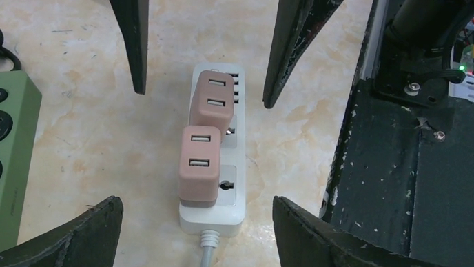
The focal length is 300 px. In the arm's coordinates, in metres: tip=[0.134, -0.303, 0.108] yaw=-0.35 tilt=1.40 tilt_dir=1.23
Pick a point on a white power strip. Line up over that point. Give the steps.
White power strip: pixel (220, 219)
Where the gripper would land: (199, 248)
Gap right in the picture ≈ 0.016 m
Gap up in the picture ≈ 0.015 m
Picture right, in the arm's axes = (cos(yaw), sin(yaw)) = (cos(-0.35), sin(-0.35)) = (0.939, -0.343)
Picture up, in the arm's axes = (-sin(yaw), cos(yaw)) = (0.343, 0.939)
Move = gap right × picture right + gap up × picture up = 0.016 × (0.939, -0.343) + 0.015 × (0.343, 0.939) = (0.020, 0.009) m
Goal = tip + move = (0.134, -0.303) + (0.020, 0.009) = (0.154, -0.294) m
Length of the move = √(0.020² + 0.009²) = 0.022 m
Lined up before moving (within 0.02 m)? 0.022 ≥ 0.02, so no
